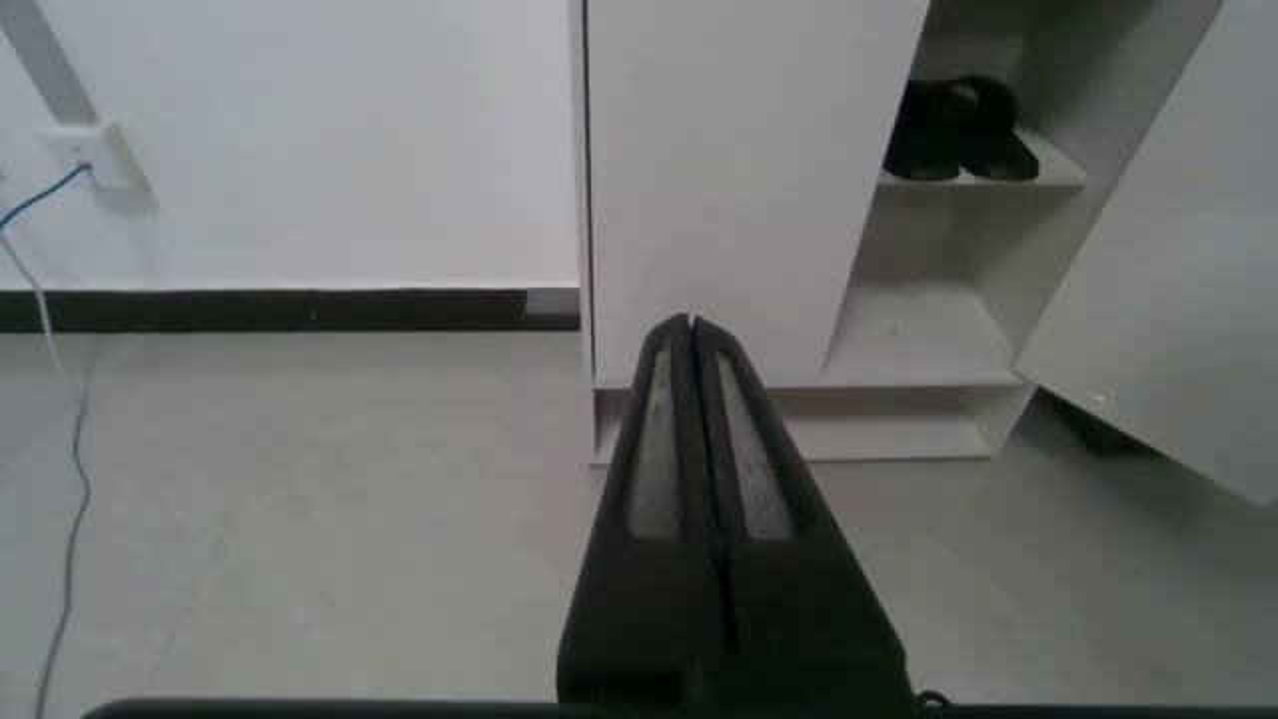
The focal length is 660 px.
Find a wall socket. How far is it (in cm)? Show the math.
Location: (82, 142)
Edge pixels: (89, 125), (94, 187)
Apparent span = √((94 - 89)² + (187 - 125)²) = 62 px
Physical span ≈ 7.6 cm
Distance from the camera = focal length · physical span / apparent span = 660 · 7.6 / 62 = 80.9 cm
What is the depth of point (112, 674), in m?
0.643
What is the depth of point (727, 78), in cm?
49.1
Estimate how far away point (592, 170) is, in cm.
53.1
